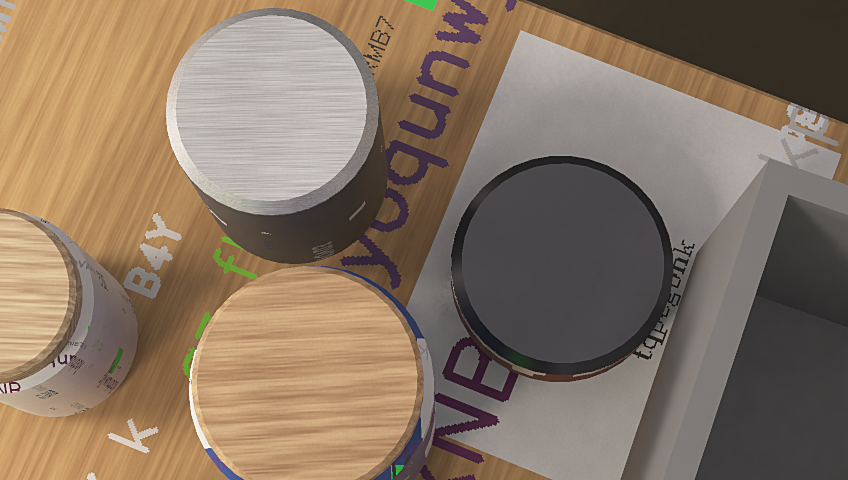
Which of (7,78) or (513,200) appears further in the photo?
(7,78)

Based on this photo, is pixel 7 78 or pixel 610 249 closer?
pixel 610 249

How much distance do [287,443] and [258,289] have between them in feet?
0.165

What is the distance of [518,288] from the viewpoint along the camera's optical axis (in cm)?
70.4

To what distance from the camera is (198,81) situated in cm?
64.3

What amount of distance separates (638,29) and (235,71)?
2.769 ft

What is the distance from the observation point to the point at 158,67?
758mm

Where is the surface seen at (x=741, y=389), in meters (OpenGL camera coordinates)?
(0.124, -0.059, -0.729)

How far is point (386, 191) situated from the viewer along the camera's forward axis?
0.748 meters

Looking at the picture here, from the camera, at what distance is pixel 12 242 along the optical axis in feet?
2.048

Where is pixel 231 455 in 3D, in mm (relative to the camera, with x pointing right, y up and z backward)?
(-61, -68, -589)

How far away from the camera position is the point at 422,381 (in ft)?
1.949

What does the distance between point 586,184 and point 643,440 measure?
0.101 m

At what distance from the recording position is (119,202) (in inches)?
29.45

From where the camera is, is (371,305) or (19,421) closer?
(371,305)

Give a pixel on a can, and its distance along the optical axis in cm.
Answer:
[280, 134], 63.9 cm

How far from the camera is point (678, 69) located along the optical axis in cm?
75.5

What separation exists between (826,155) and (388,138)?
176mm
